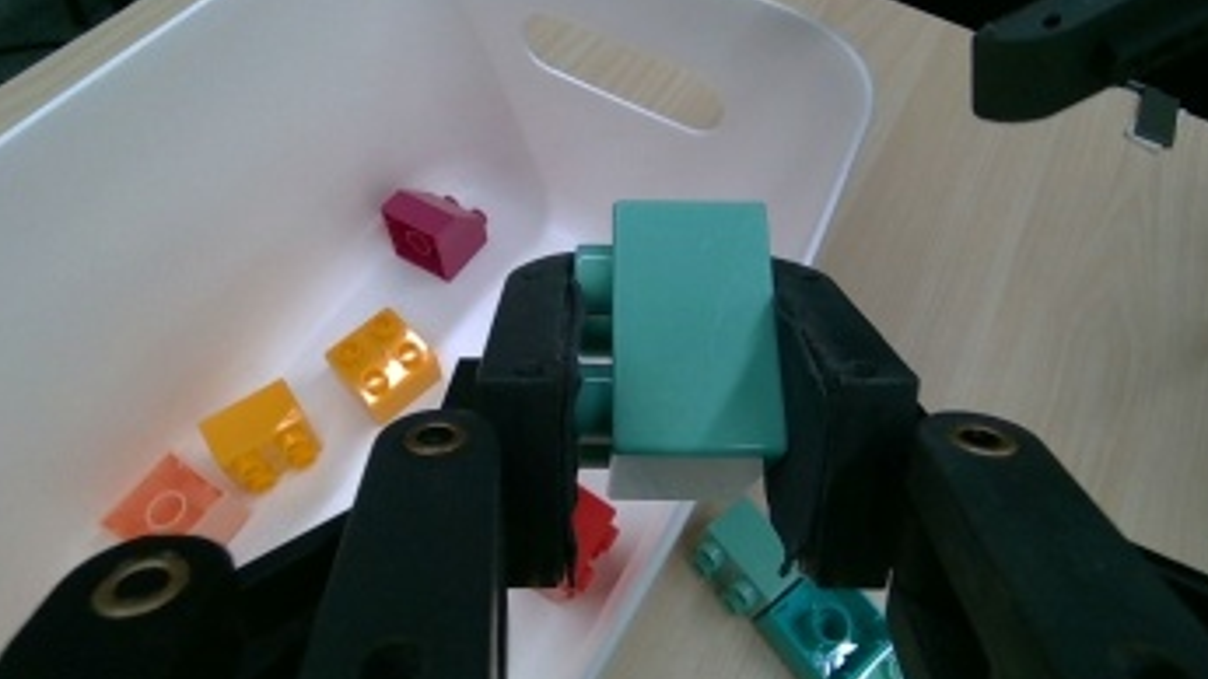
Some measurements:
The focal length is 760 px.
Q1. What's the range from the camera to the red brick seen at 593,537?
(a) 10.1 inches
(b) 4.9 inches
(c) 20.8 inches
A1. a

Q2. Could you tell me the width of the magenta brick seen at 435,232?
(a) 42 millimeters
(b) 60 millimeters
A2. a

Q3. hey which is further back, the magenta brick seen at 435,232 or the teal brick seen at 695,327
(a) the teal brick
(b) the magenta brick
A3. b

